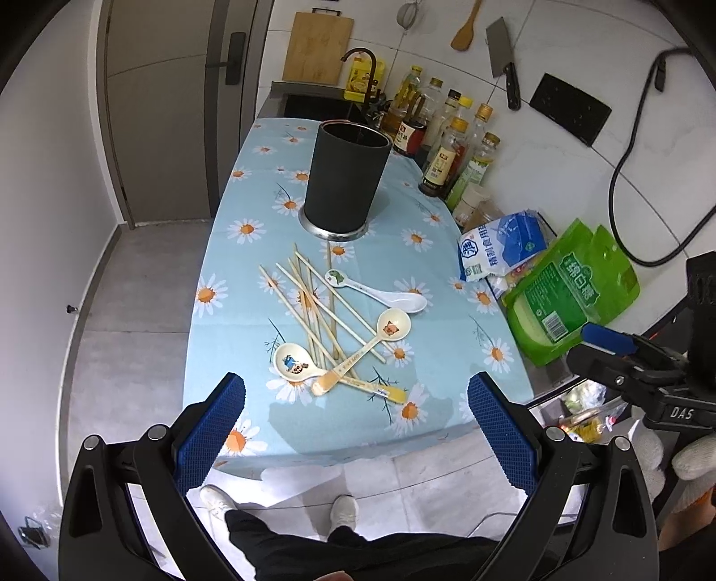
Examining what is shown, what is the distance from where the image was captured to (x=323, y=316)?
34.0cm

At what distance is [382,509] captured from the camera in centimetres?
89.2

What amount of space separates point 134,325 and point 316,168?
1322 mm

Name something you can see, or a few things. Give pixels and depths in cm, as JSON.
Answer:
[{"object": "chopsticks", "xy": [313, 302], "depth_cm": 34.2}, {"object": "tabletop", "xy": [250, 187], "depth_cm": 46.5}, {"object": "dark holder", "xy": [345, 179], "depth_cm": 35.1}]

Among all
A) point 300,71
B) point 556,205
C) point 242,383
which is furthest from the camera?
point 300,71

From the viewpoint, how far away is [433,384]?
0.326 metres

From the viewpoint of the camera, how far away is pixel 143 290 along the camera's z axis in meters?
1.172

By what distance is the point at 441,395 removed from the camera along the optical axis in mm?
318

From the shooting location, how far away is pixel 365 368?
317 millimetres

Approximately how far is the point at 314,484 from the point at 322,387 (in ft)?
2.932

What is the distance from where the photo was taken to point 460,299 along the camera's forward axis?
42.6cm

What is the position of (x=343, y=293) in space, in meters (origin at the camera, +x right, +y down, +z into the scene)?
(-0.021, -0.008, 0.373)

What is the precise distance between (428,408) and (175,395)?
113.3 cm

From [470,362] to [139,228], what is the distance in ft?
6.583

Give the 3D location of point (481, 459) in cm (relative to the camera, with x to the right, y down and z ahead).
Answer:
(60.6, 80.1, 111.6)

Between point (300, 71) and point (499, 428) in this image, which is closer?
point (499, 428)

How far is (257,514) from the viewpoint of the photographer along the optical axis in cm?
75.4

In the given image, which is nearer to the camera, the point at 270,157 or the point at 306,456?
the point at 306,456
